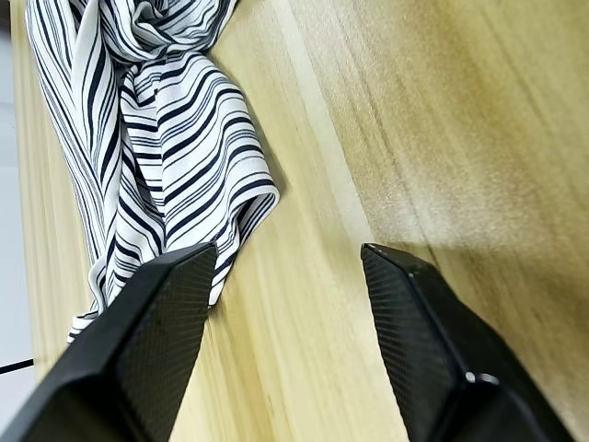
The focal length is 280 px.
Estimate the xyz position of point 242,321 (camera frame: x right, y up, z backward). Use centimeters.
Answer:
(-3.1, -4.9, -15.8)

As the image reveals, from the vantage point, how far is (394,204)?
0.097 meters

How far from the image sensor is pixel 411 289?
0.064 metres

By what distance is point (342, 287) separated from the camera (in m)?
0.113

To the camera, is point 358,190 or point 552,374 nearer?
point 552,374

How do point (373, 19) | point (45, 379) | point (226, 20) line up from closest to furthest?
point (45, 379) < point (373, 19) < point (226, 20)

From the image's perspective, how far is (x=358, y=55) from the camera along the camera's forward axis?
0.343 feet

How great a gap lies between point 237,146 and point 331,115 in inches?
1.94

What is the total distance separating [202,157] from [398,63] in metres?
0.114

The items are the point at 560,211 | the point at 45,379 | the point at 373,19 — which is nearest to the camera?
the point at 45,379

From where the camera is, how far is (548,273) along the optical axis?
67mm

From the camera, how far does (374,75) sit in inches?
3.95

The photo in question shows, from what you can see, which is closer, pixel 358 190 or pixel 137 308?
pixel 137 308

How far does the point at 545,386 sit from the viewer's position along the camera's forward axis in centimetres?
6.8

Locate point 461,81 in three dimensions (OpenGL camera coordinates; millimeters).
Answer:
(48, 45, -81)

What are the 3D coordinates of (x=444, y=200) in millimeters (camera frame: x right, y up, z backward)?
(45, 11, -85)

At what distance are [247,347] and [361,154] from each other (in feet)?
0.389

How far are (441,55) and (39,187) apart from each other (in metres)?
0.728

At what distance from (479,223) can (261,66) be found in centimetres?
12.5

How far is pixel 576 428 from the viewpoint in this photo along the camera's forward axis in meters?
0.063

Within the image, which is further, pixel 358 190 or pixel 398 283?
pixel 358 190

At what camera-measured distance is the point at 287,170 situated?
0.132 meters
